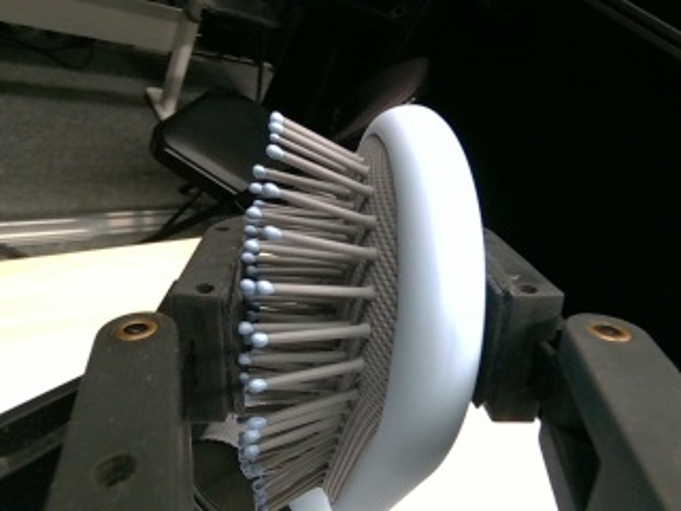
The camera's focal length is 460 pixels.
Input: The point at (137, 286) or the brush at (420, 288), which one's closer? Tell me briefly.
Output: Pretty sure it's the brush at (420, 288).
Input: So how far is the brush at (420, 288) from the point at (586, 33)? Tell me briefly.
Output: Just about 1180 mm.
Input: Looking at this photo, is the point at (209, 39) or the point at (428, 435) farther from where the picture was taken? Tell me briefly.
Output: The point at (209, 39) lies farther out.
